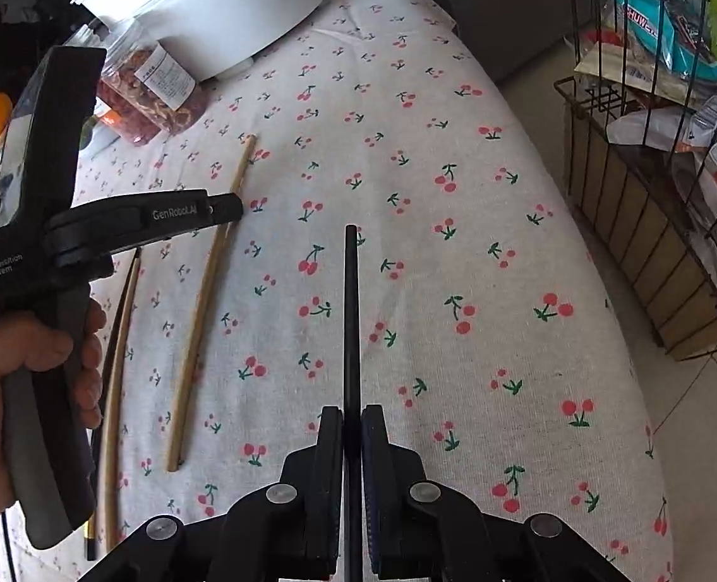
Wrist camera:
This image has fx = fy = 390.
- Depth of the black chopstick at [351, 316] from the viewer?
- approx. 146 millimeters
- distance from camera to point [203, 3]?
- approx. 241 millimeters
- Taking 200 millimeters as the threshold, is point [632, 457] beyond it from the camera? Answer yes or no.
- no
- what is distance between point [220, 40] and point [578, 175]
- approx. 398 millimeters
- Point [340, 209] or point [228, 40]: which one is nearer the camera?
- point [340, 209]
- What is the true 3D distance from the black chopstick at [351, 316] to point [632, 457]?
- approx. 127 millimeters
